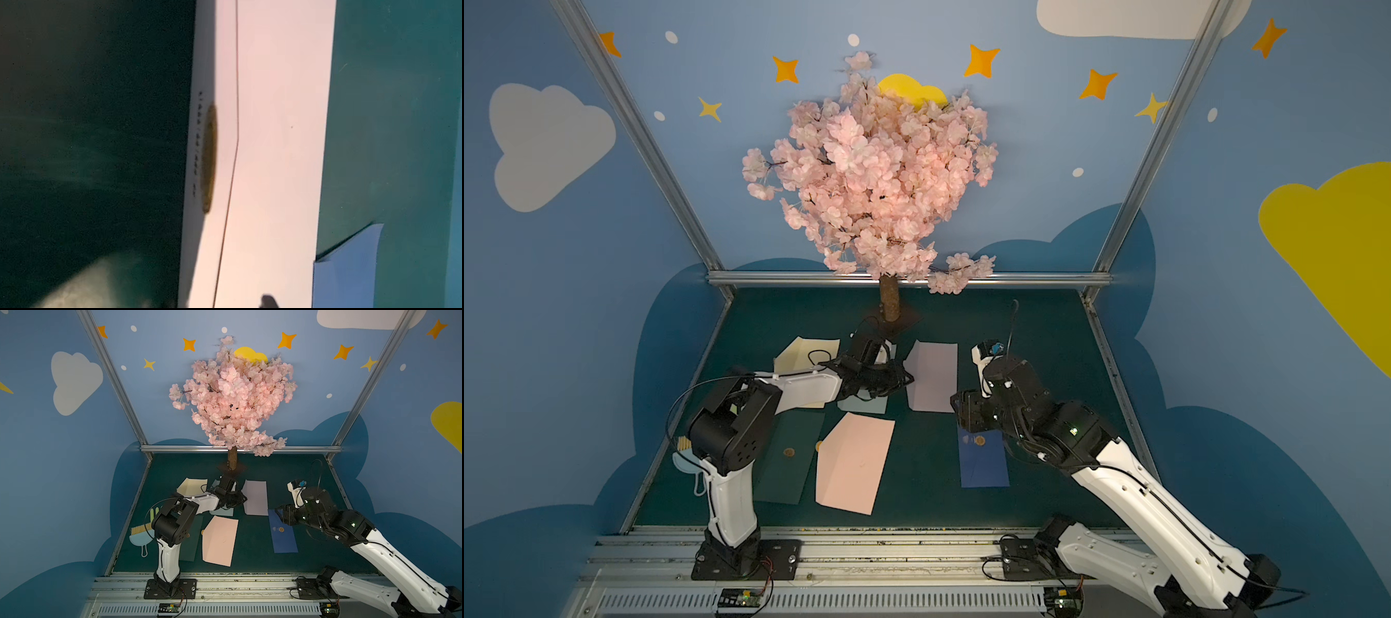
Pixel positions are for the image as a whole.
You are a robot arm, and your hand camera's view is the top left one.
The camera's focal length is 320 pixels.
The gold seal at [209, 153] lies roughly 5.2 cm from the fingertips.
